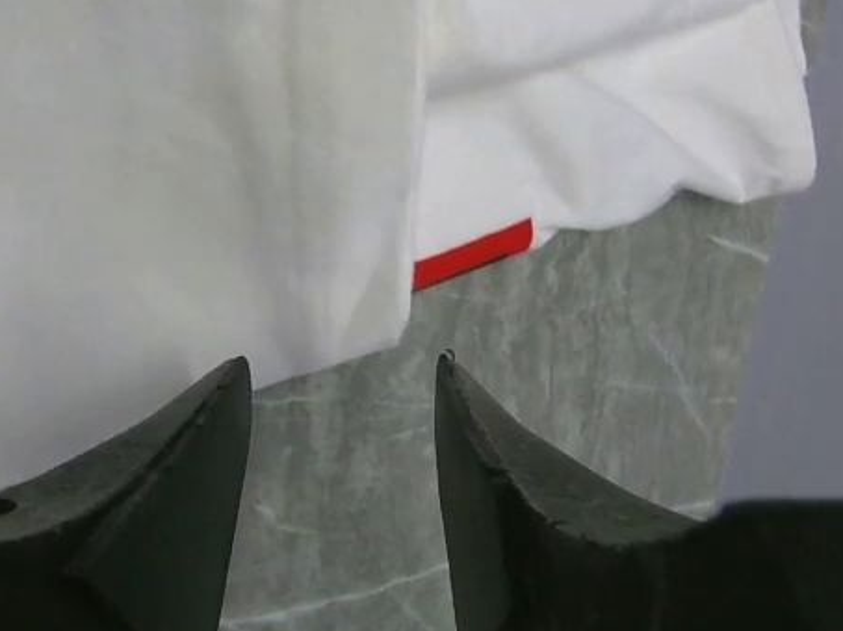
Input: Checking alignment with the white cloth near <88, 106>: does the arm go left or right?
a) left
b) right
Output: a
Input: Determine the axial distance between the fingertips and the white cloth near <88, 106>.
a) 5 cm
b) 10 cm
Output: a
